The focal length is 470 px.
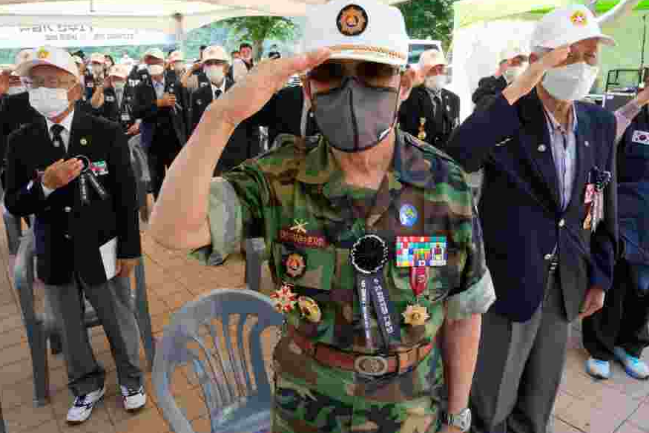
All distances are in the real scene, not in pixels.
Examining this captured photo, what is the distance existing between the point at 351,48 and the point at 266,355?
9.11 ft

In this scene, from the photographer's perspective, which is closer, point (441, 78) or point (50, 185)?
point (50, 185)

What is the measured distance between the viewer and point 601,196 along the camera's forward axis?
2.12 meters

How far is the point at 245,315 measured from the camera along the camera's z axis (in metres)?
1.90

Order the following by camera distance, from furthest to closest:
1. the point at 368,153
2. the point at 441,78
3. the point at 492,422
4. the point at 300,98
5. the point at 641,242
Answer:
the point at 441,78 → the point at 300,98 → the point at 641,242 → the point at 492,422 → the point at 368,153

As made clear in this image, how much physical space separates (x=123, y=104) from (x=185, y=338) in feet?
23.8

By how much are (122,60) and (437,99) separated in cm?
848

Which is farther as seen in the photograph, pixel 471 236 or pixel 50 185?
pixel 50 185

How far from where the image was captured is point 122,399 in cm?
306

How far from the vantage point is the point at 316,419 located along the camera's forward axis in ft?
4.27

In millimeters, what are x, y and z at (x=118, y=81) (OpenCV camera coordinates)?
(-3631, -2373, 8257)

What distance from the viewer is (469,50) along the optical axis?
11.6 meters

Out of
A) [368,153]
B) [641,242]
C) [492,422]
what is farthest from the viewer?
[641,242]

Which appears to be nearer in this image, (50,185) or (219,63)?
(50,185)

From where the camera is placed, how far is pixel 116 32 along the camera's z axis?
14.9m

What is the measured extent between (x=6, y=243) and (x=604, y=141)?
6595 millimetres

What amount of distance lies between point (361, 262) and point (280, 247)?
0.23m

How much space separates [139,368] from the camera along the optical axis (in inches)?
118

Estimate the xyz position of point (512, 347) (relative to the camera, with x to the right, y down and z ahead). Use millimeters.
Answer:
(881, 612, 2189)

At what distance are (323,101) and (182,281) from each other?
3.89m

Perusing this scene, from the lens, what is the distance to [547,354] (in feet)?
7.52

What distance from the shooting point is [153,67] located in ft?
23.5

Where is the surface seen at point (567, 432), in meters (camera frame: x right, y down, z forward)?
(1.40, 1.24, 2.70)
